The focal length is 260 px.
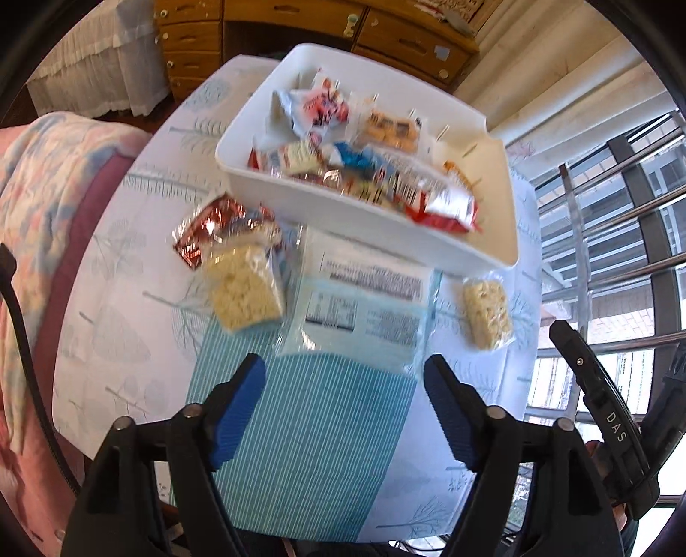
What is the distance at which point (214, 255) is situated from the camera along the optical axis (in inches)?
7.86

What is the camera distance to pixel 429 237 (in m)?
0.22

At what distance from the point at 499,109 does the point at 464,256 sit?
12.82 inches

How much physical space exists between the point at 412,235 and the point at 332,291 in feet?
0.29

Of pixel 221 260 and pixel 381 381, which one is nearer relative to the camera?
pixel 221 260

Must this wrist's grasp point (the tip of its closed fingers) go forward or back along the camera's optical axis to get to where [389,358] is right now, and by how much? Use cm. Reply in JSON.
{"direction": "forward", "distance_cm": 9.9}

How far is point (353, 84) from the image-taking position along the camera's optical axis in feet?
0.95

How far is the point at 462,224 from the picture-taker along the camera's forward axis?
7.67 inches

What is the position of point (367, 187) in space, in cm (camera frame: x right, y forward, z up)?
(2.9, 27.4, 11.4)

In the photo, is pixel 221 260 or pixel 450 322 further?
pixel 450 322

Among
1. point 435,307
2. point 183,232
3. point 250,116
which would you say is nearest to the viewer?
point 250,116

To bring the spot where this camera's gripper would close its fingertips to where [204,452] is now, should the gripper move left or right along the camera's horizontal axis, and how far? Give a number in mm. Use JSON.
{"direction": "left", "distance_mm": 40}

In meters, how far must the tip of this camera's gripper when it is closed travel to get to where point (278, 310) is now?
0.11

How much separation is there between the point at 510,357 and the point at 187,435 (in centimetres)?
39.1

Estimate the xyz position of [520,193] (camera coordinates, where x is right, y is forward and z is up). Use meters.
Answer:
(0.339, 0.393, 0.184)

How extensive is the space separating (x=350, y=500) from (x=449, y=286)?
0.922ft

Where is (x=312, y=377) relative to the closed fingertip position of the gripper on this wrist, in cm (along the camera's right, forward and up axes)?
(-2.8, 11.9, -5.0)

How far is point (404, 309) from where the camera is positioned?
0.25m

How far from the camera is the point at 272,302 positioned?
0.22 m

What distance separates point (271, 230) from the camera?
0.757ft

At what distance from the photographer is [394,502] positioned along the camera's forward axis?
9.42 inches

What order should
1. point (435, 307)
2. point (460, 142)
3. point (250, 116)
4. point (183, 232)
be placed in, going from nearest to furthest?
point (250, 116), point (183, 232), point (435, 307), point (460, 142)

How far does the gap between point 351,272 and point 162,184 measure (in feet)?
0.81

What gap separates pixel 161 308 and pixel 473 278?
35.1 cm

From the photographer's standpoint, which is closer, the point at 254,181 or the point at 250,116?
the point at 254,181

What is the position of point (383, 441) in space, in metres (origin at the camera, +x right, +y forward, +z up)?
(0.045, 0.253, -0.165)

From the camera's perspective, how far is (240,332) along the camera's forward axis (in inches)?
9.44
